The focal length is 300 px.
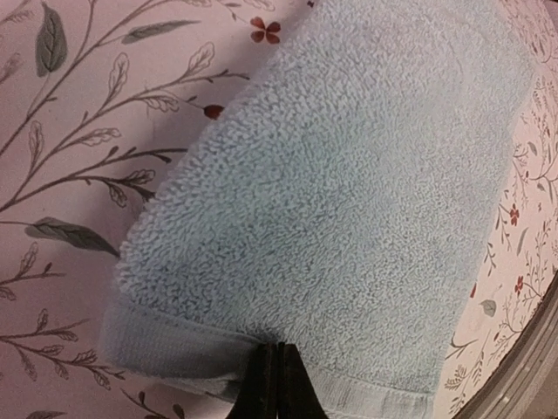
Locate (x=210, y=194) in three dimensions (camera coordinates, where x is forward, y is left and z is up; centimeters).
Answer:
(9.0, 2.0, 0.3)

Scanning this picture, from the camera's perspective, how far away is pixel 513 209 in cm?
17.7

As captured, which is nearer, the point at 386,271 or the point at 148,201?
the point at 148,201

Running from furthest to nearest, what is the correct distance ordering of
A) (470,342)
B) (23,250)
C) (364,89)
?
(470,342) → (364,89) → (23,250)

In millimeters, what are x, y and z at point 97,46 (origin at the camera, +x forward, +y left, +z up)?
(82, 64, 56)

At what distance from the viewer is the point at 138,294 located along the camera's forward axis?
8.3cm

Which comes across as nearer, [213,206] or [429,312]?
[213,206]

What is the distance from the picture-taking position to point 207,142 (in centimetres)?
9.4

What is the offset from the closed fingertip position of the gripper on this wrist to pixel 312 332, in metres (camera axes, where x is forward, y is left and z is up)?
(0.006, -0.013, 0.006)

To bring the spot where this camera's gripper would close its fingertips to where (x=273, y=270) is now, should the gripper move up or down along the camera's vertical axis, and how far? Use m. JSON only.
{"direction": "up", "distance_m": 0.031}

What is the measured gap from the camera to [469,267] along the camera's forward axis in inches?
5.28

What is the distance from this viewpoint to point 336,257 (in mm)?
104

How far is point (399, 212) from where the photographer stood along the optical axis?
11.6 centimetres

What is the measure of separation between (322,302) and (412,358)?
61mm

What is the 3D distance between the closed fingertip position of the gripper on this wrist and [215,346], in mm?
22

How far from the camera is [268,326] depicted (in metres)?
0.10

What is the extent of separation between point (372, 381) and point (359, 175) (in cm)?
8.7

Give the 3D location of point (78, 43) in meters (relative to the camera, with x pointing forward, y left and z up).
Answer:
(0.079, 0.071, 0.058)

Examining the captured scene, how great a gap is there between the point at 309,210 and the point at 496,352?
8.48 inches

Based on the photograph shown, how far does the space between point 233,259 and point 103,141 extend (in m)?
0.06

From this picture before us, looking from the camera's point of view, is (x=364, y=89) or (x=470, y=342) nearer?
(x=364, y=89)

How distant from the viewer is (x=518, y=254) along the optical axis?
181 millimetres

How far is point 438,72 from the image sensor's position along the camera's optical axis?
0.13 meters

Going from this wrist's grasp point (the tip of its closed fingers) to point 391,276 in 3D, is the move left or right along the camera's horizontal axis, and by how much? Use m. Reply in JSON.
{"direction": "right", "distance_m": 0.046}

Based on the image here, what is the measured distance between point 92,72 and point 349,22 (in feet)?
0.35

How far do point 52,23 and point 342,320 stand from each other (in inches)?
6.23

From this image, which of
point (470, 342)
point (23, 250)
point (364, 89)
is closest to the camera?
point (23, 250)
